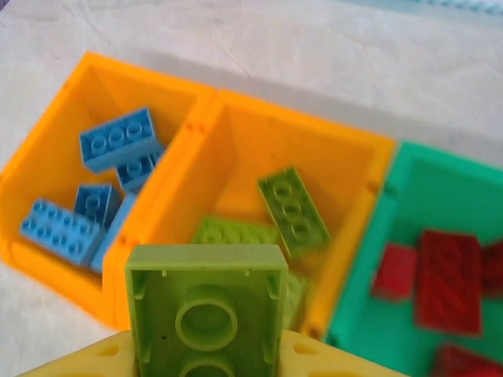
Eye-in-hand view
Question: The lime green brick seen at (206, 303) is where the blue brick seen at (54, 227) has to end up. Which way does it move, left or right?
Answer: Right

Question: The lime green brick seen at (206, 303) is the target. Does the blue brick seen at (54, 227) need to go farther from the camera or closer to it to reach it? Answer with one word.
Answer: Closer

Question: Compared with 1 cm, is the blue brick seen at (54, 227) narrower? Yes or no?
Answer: No

